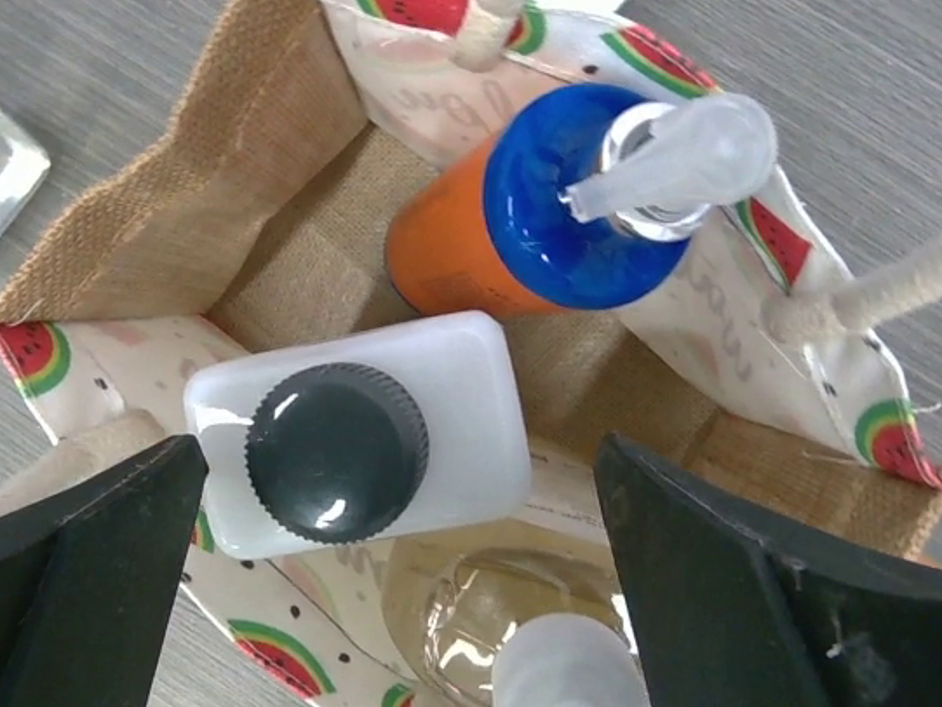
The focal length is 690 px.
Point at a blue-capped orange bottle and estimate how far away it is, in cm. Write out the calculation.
Position in the image: (573, 211)
Endpoints: (515, 118), (651, 288)
Span in pixels = sqrt((651 - 515)**2 + (288 - 118)**2) = 218 px
Physical span ~ 5.3 cm
Depth = focal length * physical span / span in pixels = 690 * 5.3 / 218 = 16.8 cm
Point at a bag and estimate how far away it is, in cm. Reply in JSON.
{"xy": [239, 232], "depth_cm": 24.1}
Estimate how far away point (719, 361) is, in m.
0.235
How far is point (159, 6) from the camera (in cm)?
30.7
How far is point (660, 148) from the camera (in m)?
0.132
